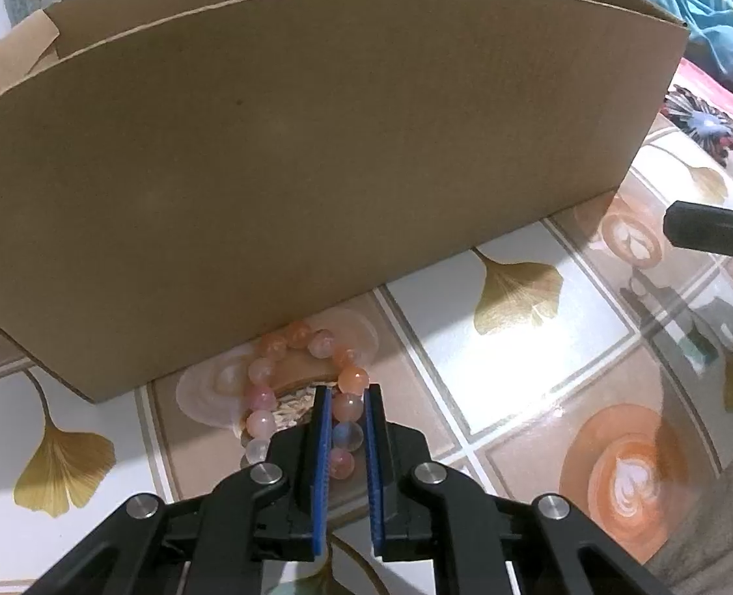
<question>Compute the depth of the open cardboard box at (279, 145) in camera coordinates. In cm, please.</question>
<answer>8.1cm</answer>
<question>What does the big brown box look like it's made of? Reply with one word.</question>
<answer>Cardboard</answer>
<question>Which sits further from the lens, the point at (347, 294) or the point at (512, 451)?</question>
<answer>the point at (347, 294)</answer>
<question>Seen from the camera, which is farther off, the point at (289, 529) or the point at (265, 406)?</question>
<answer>the point at (265, 406)</answer>
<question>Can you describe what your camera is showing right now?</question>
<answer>My gripper is reaching toward a pinkish beaded bracelet lying beside a brown cardboard box on a surface patterned with leaves and coffee cups.</answer>
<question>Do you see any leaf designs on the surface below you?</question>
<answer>Yes, golden fan-shaped leaves.</answer>
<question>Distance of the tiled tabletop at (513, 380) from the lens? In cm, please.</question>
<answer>13.6cm</answer>
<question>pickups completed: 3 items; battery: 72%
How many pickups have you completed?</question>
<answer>3 items</answer>
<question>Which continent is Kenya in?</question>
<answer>Africa</answer>
